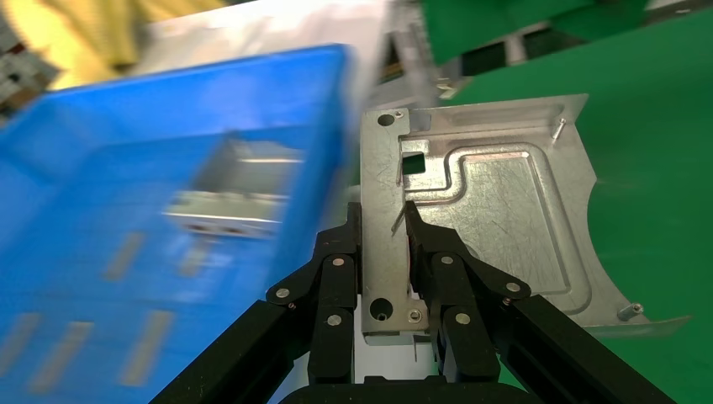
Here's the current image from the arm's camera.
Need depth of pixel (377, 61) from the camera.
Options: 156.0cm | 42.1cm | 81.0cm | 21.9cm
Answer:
42.1cm
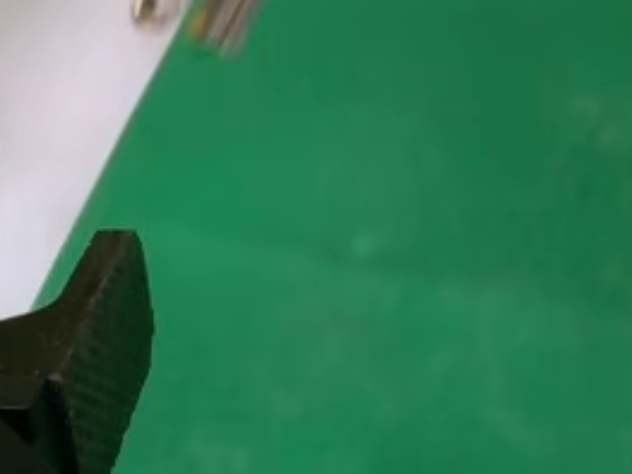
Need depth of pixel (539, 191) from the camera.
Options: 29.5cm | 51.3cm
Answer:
29.5cm
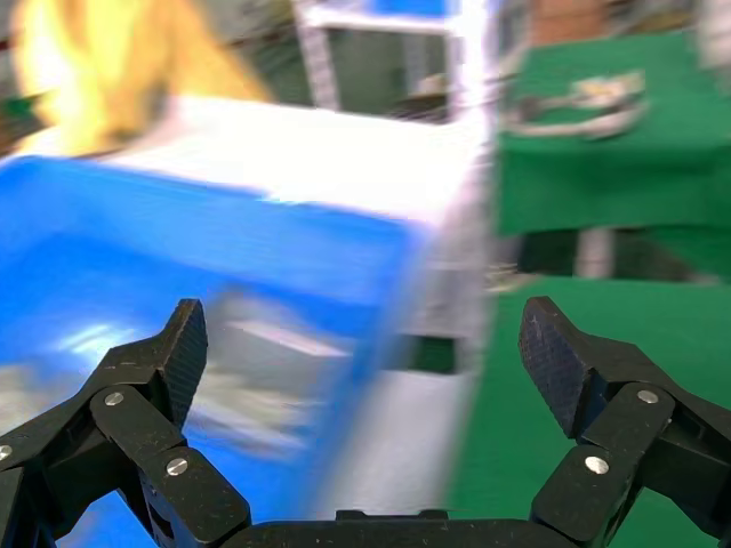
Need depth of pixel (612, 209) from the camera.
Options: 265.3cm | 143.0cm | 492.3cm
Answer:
143.0cm
